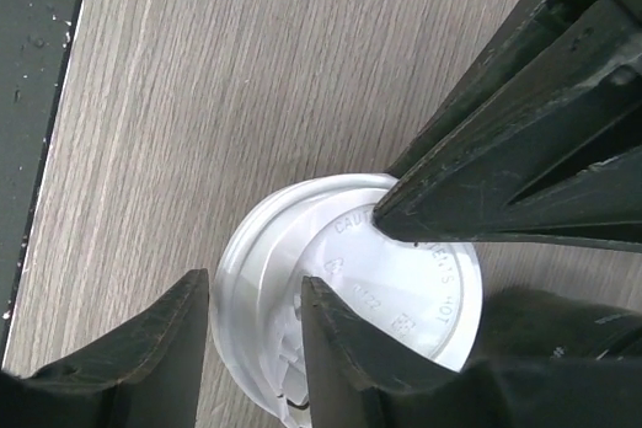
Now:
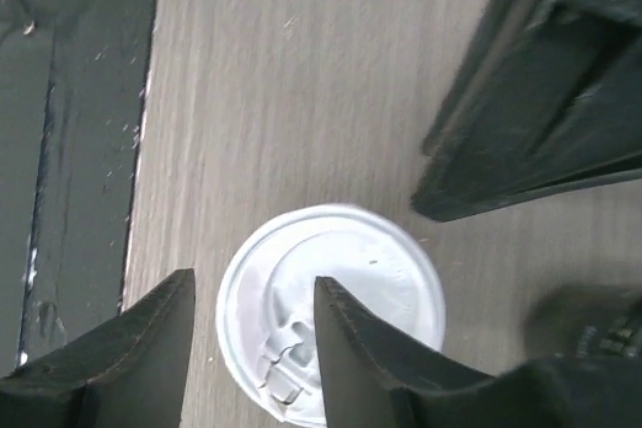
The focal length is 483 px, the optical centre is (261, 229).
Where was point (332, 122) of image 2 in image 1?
[316, 66]
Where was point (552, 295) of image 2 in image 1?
[501, 293]
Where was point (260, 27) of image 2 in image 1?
out of view
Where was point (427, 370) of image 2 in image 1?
on the gripper
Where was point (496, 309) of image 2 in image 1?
hidden
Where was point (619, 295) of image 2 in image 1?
[592, 318]
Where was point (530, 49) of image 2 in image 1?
moved
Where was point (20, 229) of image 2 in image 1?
out of view
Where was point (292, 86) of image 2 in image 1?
[276, 11]
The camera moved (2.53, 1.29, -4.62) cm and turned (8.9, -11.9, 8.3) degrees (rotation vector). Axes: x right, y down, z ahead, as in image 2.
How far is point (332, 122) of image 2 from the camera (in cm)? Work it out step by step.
Same point in image 1: (316, 66)
Lens distortion: small
Corrected for the turn = (316, 66) rotated by (-8.9, 11.9, -8.3) degrees = (398, 128)
Shift in x = 398 - 332 = 66 px
Pixels from centre = 398 - 261 = 137 px
Depth = (focal length * move right - pixels from centre * move ahead) / shift = (483 * 2.53 - 137 * (-4.62)) / 66 = (1221.99 - (-632.94)) / 66 = 1854.93 / 66 = 28.1 cm
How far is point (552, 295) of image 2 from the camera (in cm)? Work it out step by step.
Same point in image 1: (501, 293)
Lens distortion: small
Corrected for the turn = (501, 293) rotated by (-8.9, 11.9, -8.3) degrees = (667, 336)
Shift in x = 667 - 552 = 115 px
Pixels from centre = 667 - 261 = 406 px
Depth = (focal length * move right - pixels from centre * move ahead) / shift = (483 * 2.53 - 406 * (-4.62)) / 115 = (1221.99 - (-1875.72)) / 115 = 3097.71 / 115 = 26.9 cm
